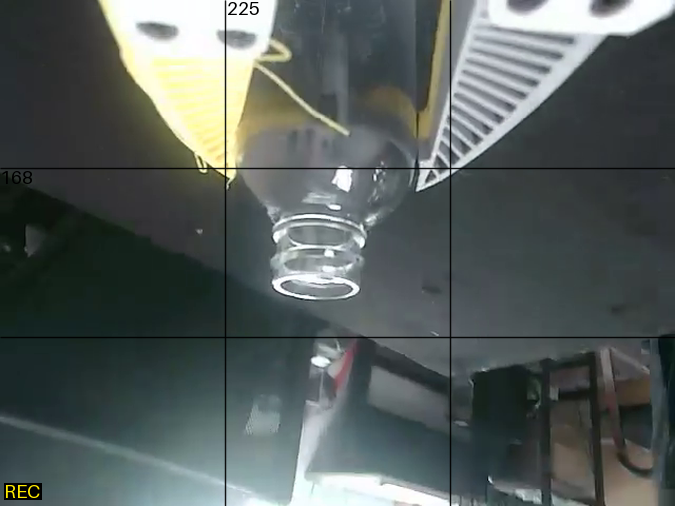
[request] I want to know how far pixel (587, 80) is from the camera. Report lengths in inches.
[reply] 8.5
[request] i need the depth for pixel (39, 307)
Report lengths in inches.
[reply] 20.4
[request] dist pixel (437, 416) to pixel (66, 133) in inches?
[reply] 80.0
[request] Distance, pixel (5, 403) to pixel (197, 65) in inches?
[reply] 19.9
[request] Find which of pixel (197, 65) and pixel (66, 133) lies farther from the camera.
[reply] pixel (66, 133)
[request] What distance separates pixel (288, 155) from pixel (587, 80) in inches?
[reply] 6.9
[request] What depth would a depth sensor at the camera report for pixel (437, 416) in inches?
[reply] 83.0
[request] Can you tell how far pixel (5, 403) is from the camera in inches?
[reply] 18.0
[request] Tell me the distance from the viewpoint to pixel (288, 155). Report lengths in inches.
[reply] 4.1
